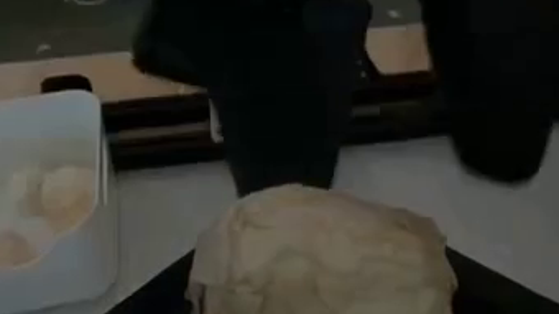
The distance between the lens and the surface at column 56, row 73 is 55.4 cm.
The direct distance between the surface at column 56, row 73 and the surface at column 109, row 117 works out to 12.5 cm.
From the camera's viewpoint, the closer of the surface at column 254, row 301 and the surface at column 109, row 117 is the surface at column 254, row 301.
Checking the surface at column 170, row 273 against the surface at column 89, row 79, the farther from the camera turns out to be the surface at column 89, row 79.
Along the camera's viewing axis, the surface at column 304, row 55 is 15.0 cm out.
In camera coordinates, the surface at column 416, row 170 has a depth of 43.6 cm.
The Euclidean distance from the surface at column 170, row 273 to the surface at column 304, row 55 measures 8.2 cm.
